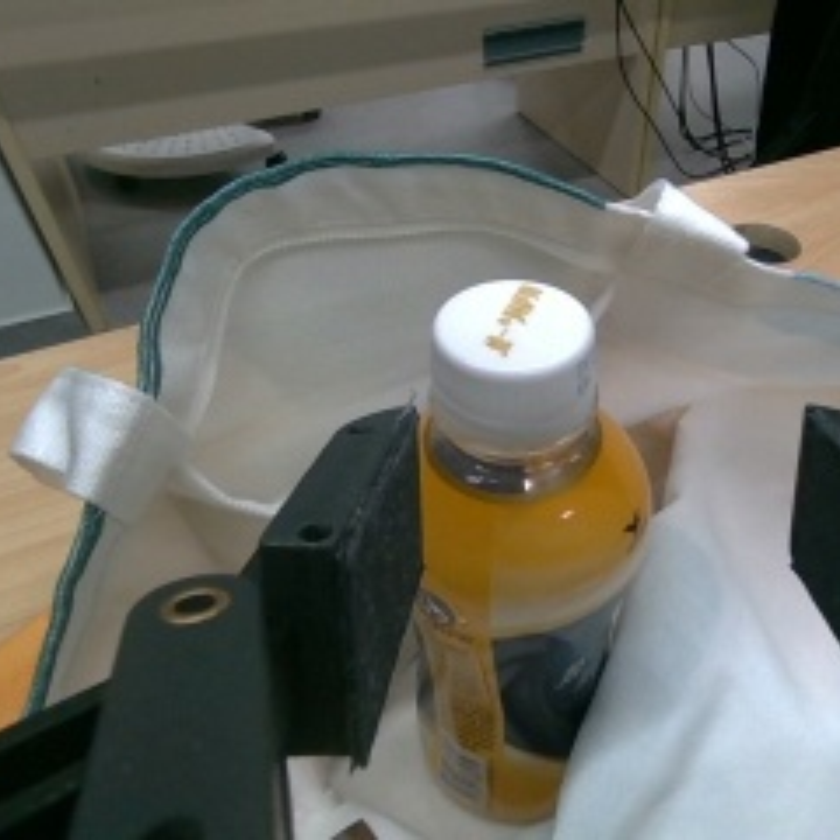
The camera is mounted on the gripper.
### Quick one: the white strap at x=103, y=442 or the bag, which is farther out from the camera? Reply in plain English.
The bag, by depth.

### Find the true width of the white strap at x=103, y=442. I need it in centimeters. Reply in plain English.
My estimate is 2.3 centimeters.

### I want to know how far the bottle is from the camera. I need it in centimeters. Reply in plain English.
14.3 centimeters.

